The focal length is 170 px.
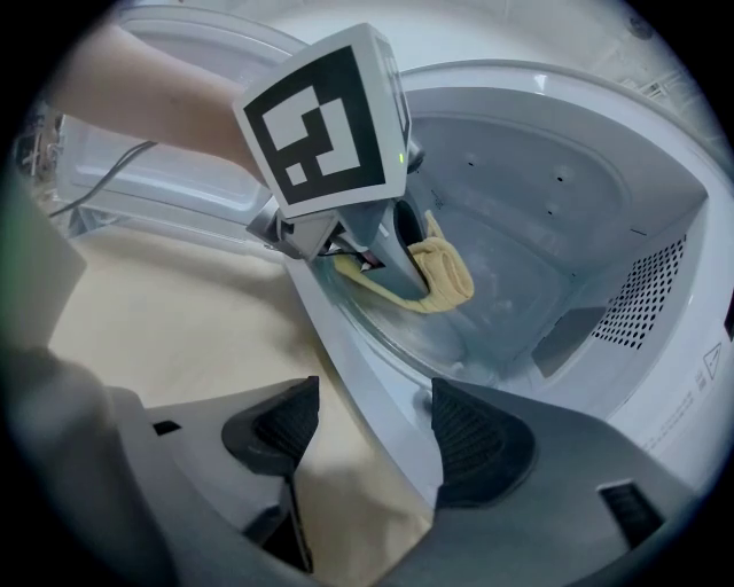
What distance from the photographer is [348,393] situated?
0.125 metres

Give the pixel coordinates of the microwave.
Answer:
(596, 172)

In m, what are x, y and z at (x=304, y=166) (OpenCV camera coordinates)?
(-0.036, -0.071, 0.081)

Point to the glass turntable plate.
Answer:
[476, 333]

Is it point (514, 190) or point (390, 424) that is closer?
point (390, 424)

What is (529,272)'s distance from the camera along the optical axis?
22.7cm

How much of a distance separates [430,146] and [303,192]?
20.4 cm

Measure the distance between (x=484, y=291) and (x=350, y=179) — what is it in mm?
299

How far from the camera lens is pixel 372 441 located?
10.0cm

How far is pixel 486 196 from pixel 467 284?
0.582 ft

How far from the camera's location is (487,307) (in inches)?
10.72

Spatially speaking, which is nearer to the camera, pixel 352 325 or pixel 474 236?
pixel 352 325

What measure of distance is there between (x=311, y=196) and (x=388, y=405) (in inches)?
5.18

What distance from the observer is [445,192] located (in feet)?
0.920

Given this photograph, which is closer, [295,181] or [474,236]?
[295,181]

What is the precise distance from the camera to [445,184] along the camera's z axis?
0.257 m

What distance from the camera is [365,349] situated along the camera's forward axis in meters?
0.110

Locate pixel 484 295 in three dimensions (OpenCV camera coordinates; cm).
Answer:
(20.7, 0.5, 27.8)

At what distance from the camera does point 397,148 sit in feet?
0.239
